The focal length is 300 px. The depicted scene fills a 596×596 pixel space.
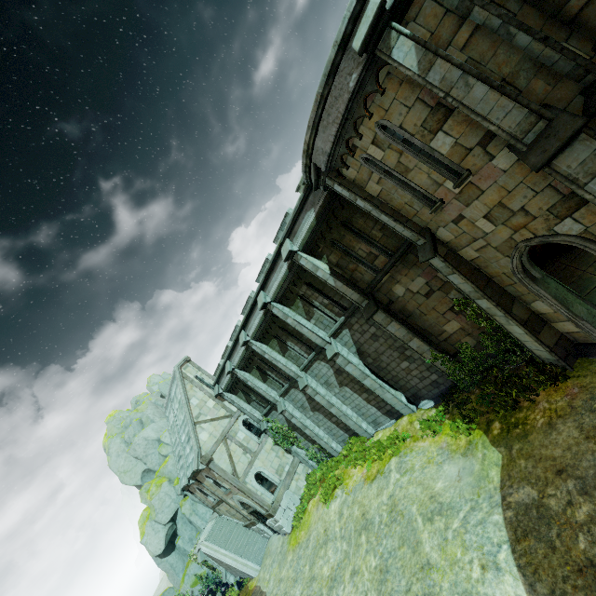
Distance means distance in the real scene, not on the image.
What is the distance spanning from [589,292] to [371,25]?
10.8 metres

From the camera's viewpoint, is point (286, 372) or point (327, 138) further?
point (286, 372)

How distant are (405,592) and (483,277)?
9634 mm

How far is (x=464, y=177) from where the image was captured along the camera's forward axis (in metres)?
7.25

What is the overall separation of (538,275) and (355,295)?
21.5ft

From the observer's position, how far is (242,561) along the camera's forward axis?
21469 mm

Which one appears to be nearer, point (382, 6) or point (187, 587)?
point (382, 6)

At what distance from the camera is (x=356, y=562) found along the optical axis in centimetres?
1154

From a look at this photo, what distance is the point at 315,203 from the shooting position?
39.9ft

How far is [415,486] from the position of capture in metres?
11.2

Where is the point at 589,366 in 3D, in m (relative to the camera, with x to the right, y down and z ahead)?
(8.38, 1.96, 8.55)

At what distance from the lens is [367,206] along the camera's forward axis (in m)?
9.73

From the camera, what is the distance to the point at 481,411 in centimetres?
1090

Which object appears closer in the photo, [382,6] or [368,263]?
[382,6]

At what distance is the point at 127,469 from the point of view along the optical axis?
3378cm

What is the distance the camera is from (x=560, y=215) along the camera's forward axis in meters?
6.82

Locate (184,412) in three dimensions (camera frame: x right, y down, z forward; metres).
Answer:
(-8.33, 8.40, 21.94)

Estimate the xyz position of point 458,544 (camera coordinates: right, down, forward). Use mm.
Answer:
(4409, 6761, 8180)

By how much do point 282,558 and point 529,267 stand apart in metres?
21.1

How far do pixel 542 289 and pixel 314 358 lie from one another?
1121 cm

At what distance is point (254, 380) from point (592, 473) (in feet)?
55.8

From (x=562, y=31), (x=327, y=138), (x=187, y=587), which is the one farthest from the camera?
(x=187, y=587)

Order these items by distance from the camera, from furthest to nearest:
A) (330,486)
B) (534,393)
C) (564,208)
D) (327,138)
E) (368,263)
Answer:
(330,486) > (368,263) > (534,393) > (327,138) > (564,208)
